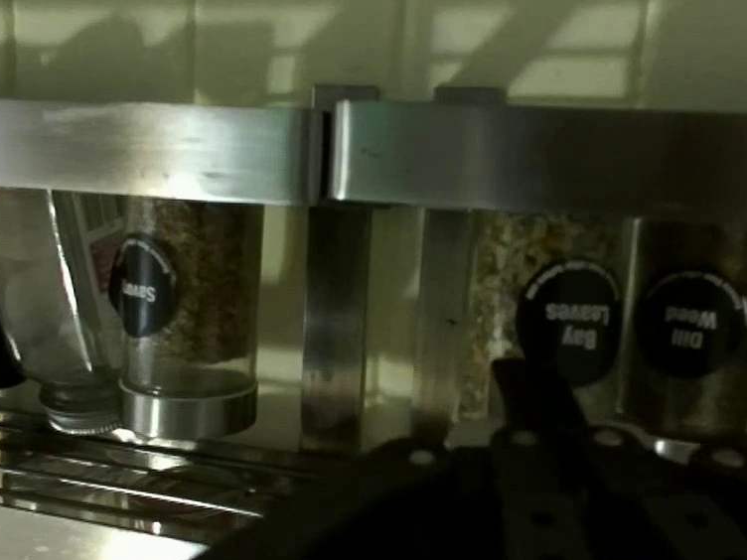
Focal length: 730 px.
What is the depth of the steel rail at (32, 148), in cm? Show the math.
Physical size: about 2.4 cm
Endpoints: (31, 188), (35, 102)
Apparent size = sqrt((35 - 31)^2 + (188 - 102)^2) = 86 px
Distance = focal length * physical size / apparent size = 730 * 2.4 / 86 = 20.4 cm
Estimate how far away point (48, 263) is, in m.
0.245
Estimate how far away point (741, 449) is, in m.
0.121
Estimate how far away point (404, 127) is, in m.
0.178
